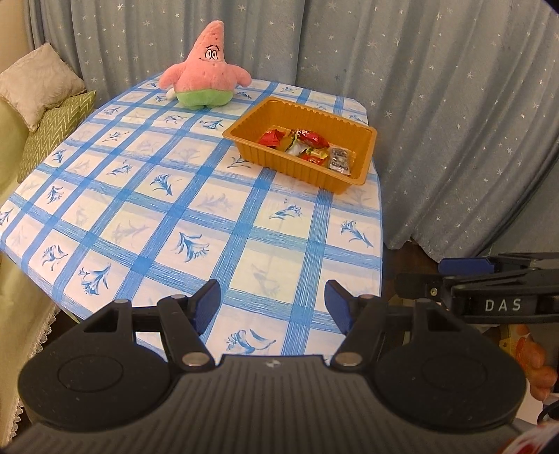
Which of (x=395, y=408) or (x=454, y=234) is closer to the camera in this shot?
(x=395, y=408)

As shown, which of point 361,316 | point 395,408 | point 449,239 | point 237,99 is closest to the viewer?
point 395,408

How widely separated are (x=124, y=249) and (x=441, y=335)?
1.341 feet

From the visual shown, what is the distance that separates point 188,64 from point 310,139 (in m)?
0.373

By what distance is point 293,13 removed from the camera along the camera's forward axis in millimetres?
639

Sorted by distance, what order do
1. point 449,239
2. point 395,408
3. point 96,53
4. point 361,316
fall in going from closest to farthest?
point 395,408 → point 361,316 → point 96,53 → point 449,239

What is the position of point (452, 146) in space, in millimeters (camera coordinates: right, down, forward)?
(722, -300, 835)

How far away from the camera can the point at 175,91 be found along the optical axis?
60.0cm

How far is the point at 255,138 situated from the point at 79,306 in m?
0.481

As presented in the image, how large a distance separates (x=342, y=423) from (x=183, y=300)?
0.255 ft

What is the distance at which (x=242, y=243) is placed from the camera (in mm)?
390

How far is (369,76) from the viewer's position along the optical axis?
0.778m

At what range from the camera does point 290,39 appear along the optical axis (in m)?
0.712

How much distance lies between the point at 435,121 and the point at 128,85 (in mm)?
1372

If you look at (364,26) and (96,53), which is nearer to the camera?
(364,26)

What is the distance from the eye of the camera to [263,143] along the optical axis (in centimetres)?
54.4

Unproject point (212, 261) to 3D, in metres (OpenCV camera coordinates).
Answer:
(-0.087, 0.057, 0.366)

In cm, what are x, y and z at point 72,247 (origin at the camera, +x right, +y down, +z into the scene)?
(-33.7, 4.4, 34.3)

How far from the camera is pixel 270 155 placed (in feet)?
1.532

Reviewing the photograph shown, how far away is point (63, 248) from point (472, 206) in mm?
1517

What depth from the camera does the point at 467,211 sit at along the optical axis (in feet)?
3.437

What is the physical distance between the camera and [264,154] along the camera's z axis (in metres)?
0.473

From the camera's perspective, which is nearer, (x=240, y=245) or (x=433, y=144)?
(x=240, y=245)
